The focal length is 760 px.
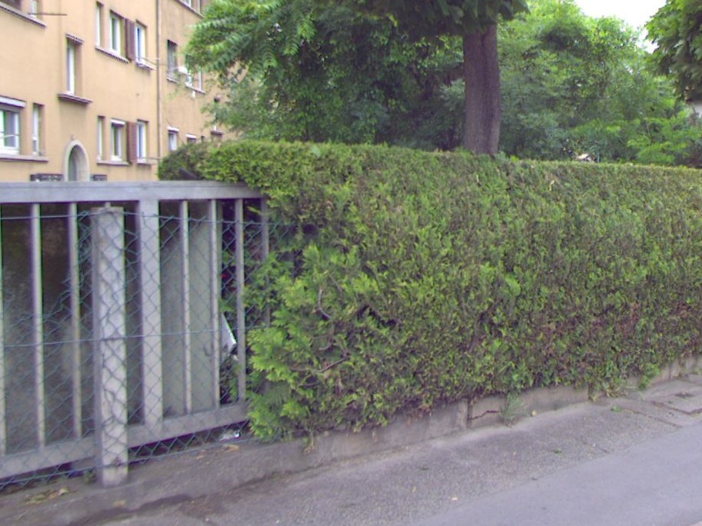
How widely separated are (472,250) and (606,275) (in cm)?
131

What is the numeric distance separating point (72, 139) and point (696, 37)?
1585cm

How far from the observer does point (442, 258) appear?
4.09 metres

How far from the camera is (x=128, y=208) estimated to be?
137 inches

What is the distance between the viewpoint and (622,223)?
508 cm

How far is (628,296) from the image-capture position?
5.22 meters

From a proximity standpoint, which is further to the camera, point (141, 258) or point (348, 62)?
point (348, 62)

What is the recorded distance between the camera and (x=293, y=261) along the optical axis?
3.85m

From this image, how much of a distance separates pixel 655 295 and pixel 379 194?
8.67 feet

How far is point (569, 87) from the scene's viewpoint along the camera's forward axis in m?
11.8

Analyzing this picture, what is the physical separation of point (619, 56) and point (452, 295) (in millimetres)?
9502

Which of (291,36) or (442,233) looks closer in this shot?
(442,233)

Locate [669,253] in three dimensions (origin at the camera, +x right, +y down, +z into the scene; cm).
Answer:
(234, -6, 542)

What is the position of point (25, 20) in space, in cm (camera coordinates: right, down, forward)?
(-691, -502, 1687)

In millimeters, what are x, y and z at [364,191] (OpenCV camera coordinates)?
(72, -344, 3838)

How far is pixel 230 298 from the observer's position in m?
3.84

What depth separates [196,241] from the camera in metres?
3.67

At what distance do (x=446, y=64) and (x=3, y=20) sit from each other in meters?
9.49

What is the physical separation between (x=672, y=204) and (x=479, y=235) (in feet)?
6.87

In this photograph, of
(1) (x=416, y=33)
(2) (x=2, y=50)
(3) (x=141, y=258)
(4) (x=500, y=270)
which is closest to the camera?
(3) (x=141, y=258)

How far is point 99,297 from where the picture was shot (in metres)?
3.27

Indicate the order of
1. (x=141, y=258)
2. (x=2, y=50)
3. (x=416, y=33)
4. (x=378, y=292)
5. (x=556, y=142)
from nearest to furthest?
(x=141, y=258)
(x=378, y=292)
(x=416, y=33)
(x=556, y=142)
(x=2, y=50)
